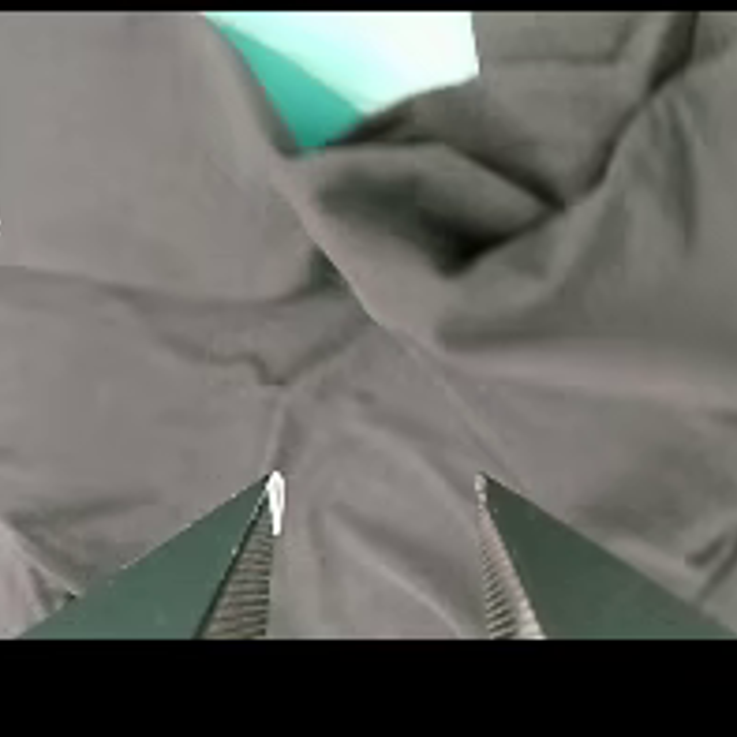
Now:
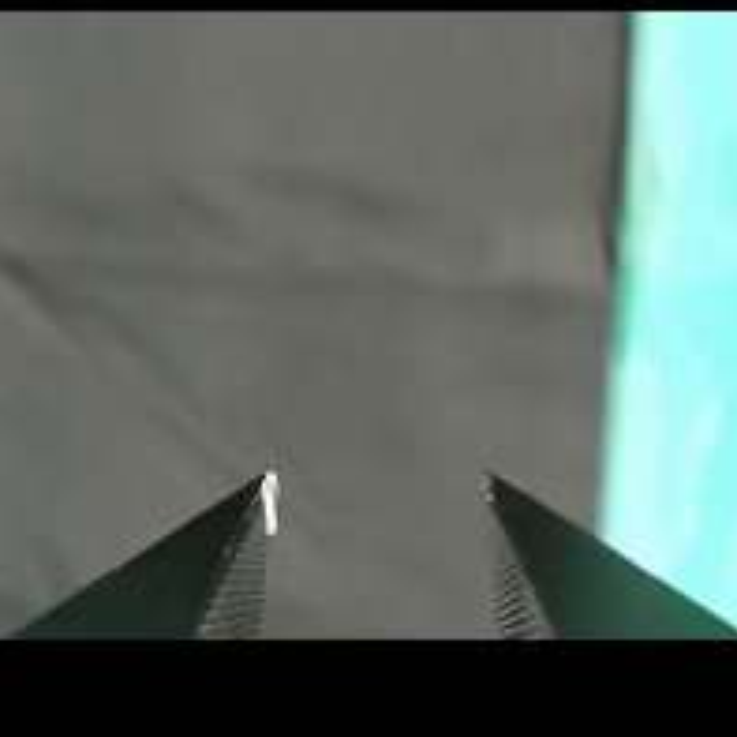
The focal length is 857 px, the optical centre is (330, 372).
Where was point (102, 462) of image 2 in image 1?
[316, 594]
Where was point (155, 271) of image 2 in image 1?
[429, 440]
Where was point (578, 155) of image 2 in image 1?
out of view
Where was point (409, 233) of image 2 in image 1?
[707, 487]
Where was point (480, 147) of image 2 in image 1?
out of view
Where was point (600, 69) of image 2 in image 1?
out of view
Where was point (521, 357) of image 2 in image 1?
out of view
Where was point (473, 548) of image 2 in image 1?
out of view
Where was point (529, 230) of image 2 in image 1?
out of view
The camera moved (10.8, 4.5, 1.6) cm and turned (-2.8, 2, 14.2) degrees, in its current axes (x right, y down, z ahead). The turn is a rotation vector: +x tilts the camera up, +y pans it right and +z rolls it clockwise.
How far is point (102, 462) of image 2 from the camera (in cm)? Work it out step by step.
Match in image 1: (316, 594)
Lens distortion: small
Corrected for the turn = (316, 594) rotated by (2.8, -2, -14.2) degrees = (336, 551)
Disparity in x = 336 - 102 = 234 px
Pixels from centre = 336 - 330 = 6 px
Depth = (focal length * move right - pixels from centre * move ahead) / disparity = (857 * 10.8 - 6 * 1.6) / 234 = (9255.6 - 9.6) / 234 = 9246 / 234 = 39.5 cm
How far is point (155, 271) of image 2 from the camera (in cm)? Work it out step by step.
Match in image 1: (429, 440)
Lens distortion: small
Corrected for the turn = (429, 440) rotated by (2.8, -2, -14.2) degrees = (407, 376)
Disparity in x = 407 - 155 = 252 px
Pixels from centre = 407 - 330 = 77 px
Depth = (focal length * move right - pixels from centre * move ahead) / disparity = (857 * 10.8 - 77 * 1.6) / 252 = (9255.6 - 123.2) / 252 = 9132.4 / 252 = 36.2 cm
